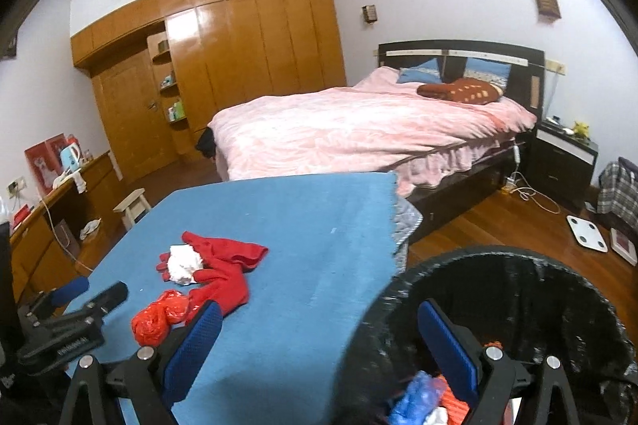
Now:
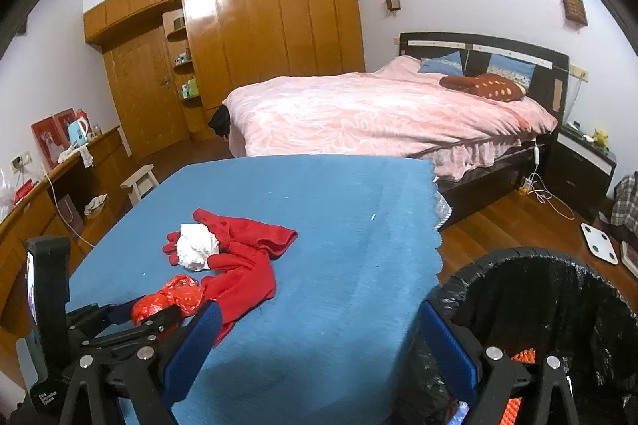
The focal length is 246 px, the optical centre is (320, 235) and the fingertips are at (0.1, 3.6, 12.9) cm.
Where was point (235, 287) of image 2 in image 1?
[214, 296]
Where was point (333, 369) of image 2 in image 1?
[294, 360]
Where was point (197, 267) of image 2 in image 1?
[186, 282]
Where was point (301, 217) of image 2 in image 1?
[272, 233]
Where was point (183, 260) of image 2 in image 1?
[173, 276]
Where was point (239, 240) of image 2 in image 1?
[219, 257]
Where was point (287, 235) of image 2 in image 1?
[258, 251]
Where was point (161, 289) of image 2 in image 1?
[155, 301]
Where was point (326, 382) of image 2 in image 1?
[289, 371]
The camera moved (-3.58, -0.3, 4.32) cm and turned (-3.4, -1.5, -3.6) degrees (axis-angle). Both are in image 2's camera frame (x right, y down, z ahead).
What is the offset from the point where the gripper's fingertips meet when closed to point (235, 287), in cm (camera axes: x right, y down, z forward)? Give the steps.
In image 1: (214, 296)
Lens distortion: too large to triangulate
Depth ≈ 20.4 cm
Right of the camera ≈ -7.5 cm
Down from the camera ≈ 4.6 cm
Offset = (right, down, depth) − fingertips = (-7.5, 4.6, 20.4) − (0.1, 3.6, 12.9) = (-7.6, 1.0, 7.5) cm
Between the fingers? no
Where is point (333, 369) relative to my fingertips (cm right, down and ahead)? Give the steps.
In image 1: (294, 360)
Lens distortion: too large to triangulate
Depth ≈ 16.7 cm
Right of the camera ≈ 1.0 cm
Down from the camera ≈ 10.2 cm
Offset = (right, down, depth) − fingertips = (1.0, 10.2, 16.7) − (0.1, 3.6, 12.9) = (0.9, 6.6, 3.8) cm
Between the fingers? no
